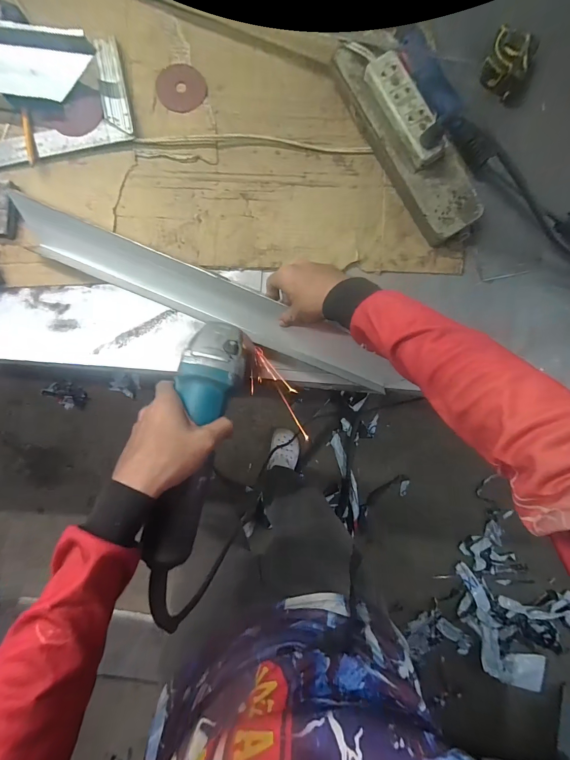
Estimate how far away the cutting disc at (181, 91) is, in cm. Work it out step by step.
Edge pixels: (155, 88), (207, 88)
Real span ≈ 7.7 cm
Apparent span = 207 - 155 = 52 px
Focal length ≈ 330 px
Distance from the camera = focal length · real span / apparent span = 330 · 7.7 / 52 = 48.9 cm
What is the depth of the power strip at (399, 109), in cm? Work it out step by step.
Edge pixels: (374, 58), (436, 160)
Real span ≈ 15.9 cm
Apparent span = √((436 - 374)² + (160 - 58)²) = 119 px
Distance from the camera = focal length · real span / apparent span = 330 · 15.9 / 119 = 44.1 cm
